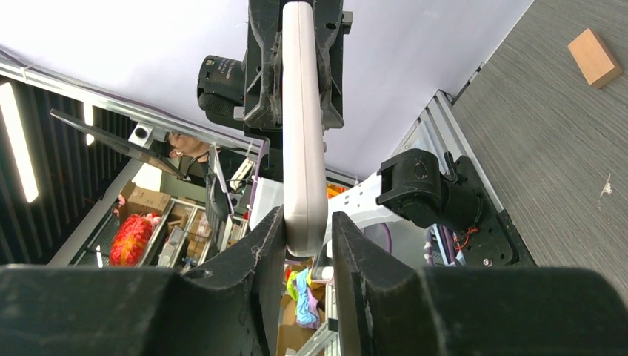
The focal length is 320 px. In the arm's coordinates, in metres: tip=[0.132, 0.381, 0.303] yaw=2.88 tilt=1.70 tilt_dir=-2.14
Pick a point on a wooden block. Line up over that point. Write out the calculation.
Wooden block: pixel (600, 68)
Spot straight below the gripper: right of the image
Offset right in the image ≈ 0.136 m, ignoring height (the point only appears left of the landing spot because of the viewpoint)
Offset up in the image ≈ 0.229 m
Image right, in the arm's axes = (cos(yaw), sin(yaw)) = (cos(2.88), sin(2.88)) = (-0.966, 0.259)
Image up, in the arm's axes = (-sin(yaw), cos(yaw)) = (-0.259, -0.966)
Move = offset right × image right + offset up × image up = 0.136 × (-0.966, 0.259) + 0.229 × (-0.259, -0.966) = (-0.191, -0.186) m
Goal = tip + move = (0.132, 0.381) + (-0.191, -0.186) = (-0.059, 0.195) m
Distance to move = √((-0.191)² + (-0.186)²) = 0.267 m
Already lined up (within 0.02 m)? 0.267 ≥ 0.02, so no
